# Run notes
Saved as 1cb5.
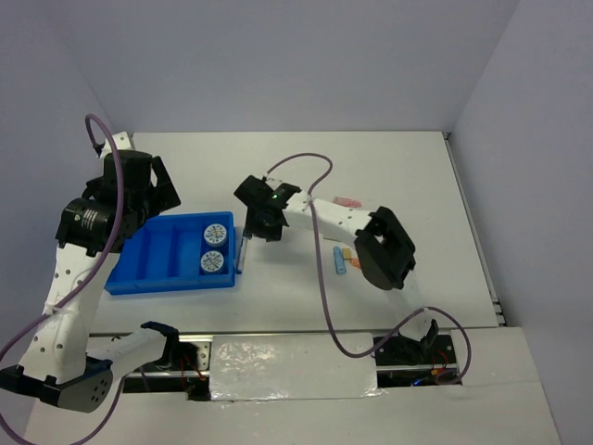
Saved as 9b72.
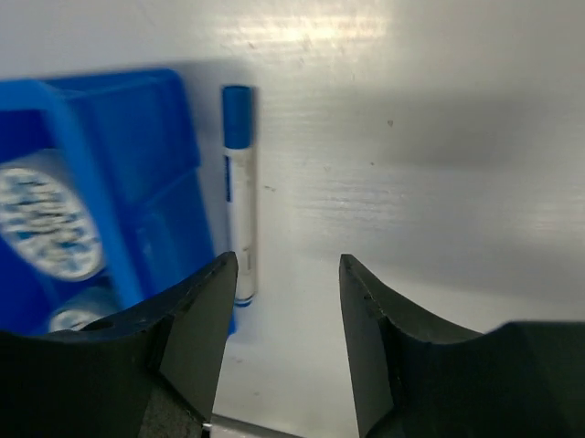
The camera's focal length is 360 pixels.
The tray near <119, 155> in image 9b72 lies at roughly 6 in from the camera.
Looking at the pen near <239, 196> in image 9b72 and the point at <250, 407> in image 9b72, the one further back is the point at <250, 407> in image 9b72.
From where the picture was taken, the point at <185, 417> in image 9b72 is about 3 in away.
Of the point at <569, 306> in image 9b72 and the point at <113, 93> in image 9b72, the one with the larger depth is the point at <569, 306> in image 9b72.
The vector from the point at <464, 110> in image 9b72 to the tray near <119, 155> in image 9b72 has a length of 6 in.
